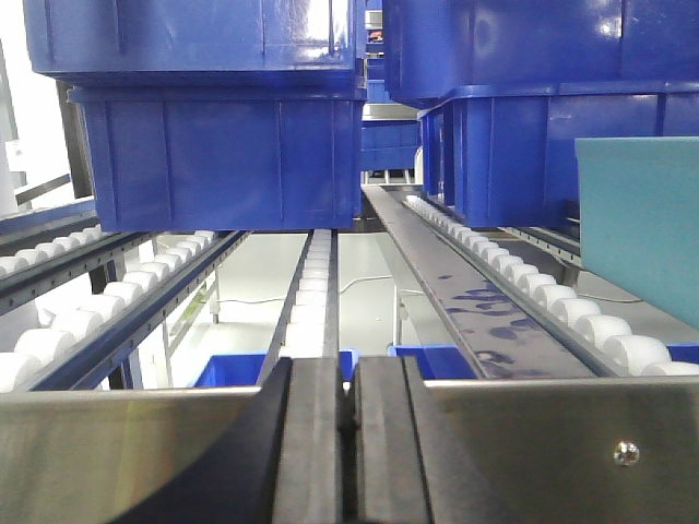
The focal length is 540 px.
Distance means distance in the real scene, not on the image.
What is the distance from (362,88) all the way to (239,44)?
165 mm

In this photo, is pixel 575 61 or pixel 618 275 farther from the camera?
pixel 575 61

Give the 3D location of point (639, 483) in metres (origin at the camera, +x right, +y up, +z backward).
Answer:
(0.100, -0.081, -0.179)

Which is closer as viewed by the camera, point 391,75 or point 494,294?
point 494,294

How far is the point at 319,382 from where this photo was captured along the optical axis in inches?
4.07

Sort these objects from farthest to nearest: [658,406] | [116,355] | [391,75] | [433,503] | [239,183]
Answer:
[391,75], [239,183], [116,355], [658,406], [433,503]

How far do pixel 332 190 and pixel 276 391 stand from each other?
0.562 meters

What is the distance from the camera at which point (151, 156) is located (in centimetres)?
64.4

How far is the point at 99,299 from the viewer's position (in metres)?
0.395

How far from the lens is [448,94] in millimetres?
709

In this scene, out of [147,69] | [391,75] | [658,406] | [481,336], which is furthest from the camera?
[391,75]

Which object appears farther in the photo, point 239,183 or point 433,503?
point 239,183

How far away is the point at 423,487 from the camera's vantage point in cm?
7.6

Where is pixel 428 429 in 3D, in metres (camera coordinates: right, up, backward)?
(0.015, -0.032, -0.089)

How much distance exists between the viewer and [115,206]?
660mm

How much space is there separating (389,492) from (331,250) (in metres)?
0.512

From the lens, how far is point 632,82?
610 millimetres

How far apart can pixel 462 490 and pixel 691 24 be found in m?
0.807

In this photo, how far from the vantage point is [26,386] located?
27.8 centimetres

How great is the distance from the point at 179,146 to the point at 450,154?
379 mm

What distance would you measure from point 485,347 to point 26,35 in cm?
52.8

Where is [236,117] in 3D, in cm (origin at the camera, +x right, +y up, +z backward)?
(-11.7, 14.1, -63.0)

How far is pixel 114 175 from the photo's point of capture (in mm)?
649
